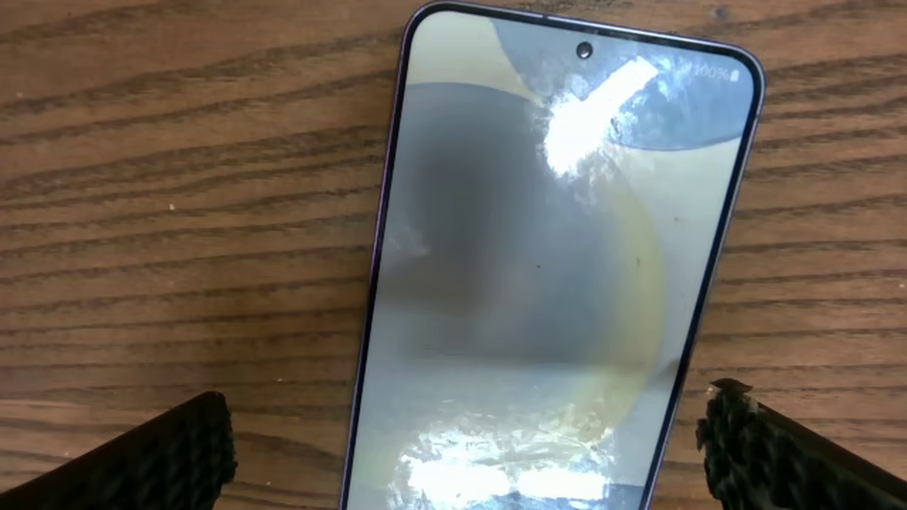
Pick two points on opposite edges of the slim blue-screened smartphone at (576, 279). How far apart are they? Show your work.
Real size ≈ 7.6 cm
Edge pixels: (374, 251), (706, 298)
Apparent size = √((706 - 374)² + (298 - 251)²) = 335 px
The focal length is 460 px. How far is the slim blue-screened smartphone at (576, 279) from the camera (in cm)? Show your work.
Depth = focal length · real size / apparent size = 460 · 7.6 / 335 = 10.4 cm
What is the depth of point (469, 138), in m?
0.099
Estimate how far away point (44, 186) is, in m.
0.114
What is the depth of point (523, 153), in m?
0.098
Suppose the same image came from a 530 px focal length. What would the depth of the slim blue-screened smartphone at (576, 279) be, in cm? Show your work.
Depth = focal length · real size / apparent size = 530 · 7.6 / 335 = 12.0 cm
